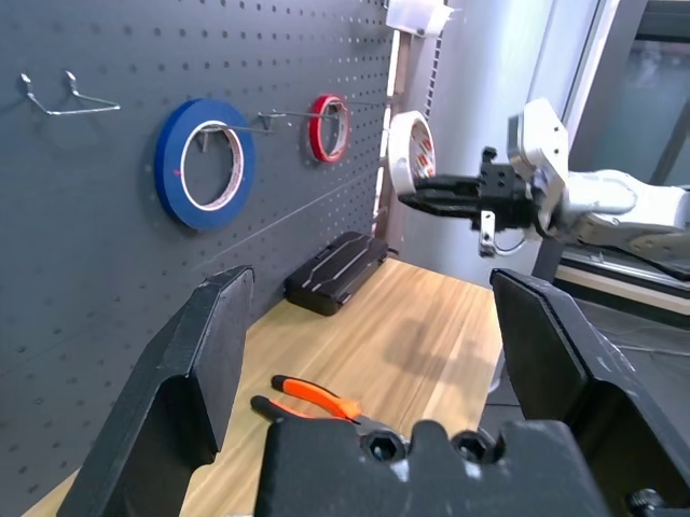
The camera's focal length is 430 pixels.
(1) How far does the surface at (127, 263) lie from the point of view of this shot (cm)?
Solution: 34.3 cm.
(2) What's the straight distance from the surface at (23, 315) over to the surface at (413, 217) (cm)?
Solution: 95.3 cm.
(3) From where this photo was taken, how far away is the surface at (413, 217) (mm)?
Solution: 1129 mm.
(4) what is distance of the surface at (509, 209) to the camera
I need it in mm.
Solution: 361 mm.
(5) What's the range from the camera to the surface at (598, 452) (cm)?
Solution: 7.9 cm.
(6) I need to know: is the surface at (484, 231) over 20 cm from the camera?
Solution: Yes.
